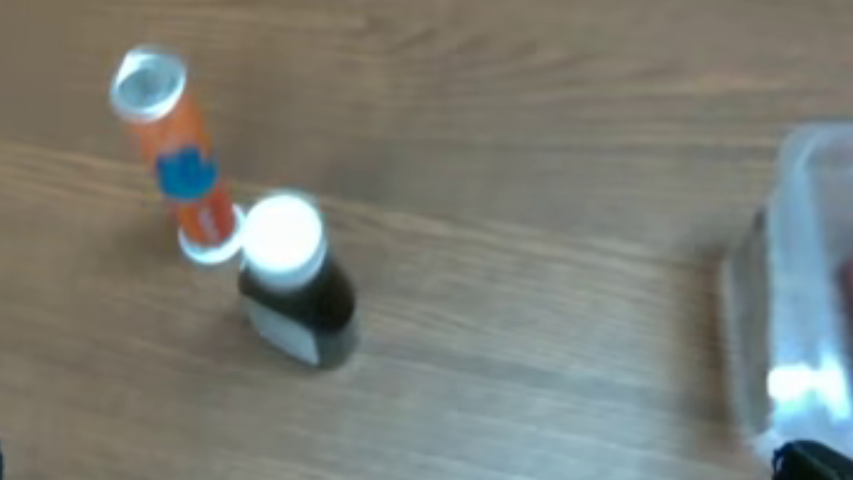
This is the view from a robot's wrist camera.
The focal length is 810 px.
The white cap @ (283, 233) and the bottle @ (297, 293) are 29 mm apart.
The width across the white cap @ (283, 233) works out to 30 mm.
